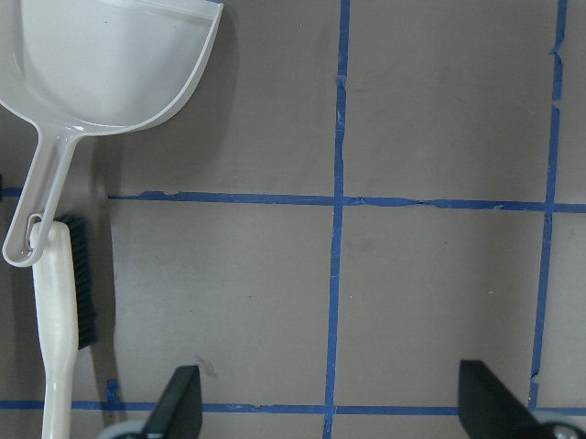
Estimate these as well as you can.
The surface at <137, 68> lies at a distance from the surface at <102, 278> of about 23 centimeters.
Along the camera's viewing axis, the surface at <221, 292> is 47 centimeters out.
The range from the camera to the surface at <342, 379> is 48 centimeters.
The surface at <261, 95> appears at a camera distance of 44 centimeters.
